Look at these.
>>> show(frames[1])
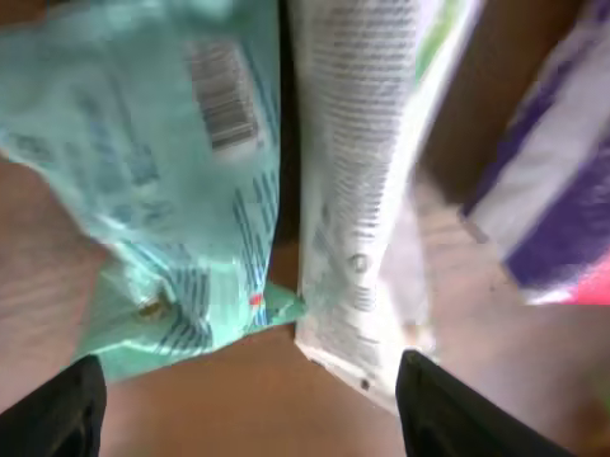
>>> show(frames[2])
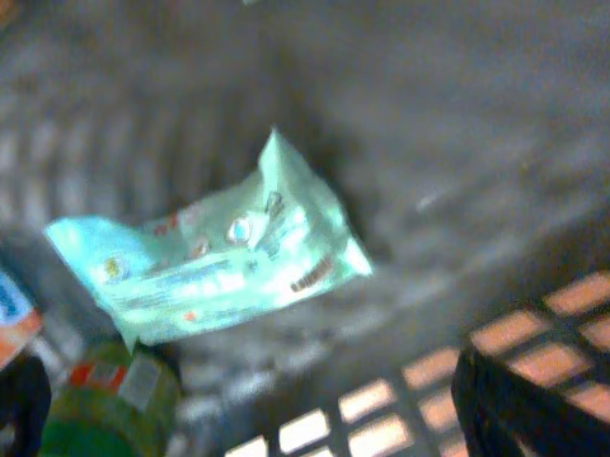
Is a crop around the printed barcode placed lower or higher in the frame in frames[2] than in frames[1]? lower
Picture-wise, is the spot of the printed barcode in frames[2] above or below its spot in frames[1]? below
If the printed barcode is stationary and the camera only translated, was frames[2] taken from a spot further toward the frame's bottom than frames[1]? no
